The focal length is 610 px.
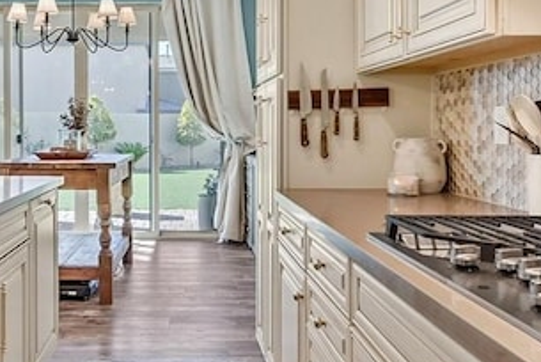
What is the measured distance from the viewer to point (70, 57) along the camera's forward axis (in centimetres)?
589

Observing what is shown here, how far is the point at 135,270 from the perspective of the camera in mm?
4862

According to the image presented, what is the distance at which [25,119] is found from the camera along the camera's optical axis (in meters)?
5.93

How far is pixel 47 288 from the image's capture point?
262cm

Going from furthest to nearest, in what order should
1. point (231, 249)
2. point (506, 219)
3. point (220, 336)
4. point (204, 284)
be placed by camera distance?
point (231, 249), point (204, 284), point (220, 336), point (506, 219)

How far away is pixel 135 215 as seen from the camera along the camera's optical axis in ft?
20.5

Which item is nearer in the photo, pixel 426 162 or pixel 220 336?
pixel 426 162

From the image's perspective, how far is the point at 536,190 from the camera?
1741 mm

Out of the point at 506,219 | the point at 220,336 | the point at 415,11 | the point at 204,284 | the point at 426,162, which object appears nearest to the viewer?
the point at 506,219

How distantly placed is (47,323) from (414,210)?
167 centimetres

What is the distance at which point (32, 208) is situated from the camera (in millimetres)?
2375

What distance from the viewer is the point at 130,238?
5.13 m

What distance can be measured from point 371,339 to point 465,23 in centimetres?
87

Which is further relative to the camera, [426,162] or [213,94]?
[213,94]

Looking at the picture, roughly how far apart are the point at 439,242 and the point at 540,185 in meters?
0.50

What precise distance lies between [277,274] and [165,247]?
338 cm

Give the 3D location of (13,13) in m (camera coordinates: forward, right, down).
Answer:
(4.13, -1.86, -1.21)

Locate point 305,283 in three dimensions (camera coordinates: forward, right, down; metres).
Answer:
(1.98, 0.10, 0.32)

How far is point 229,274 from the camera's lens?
4.78 meters

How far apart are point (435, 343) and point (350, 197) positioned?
1269mm

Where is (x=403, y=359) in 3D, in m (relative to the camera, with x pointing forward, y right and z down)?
(1.15, 0.23, 0.31)

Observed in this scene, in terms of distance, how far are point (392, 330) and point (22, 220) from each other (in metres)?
1.57

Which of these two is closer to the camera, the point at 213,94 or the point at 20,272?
the point at 20,272
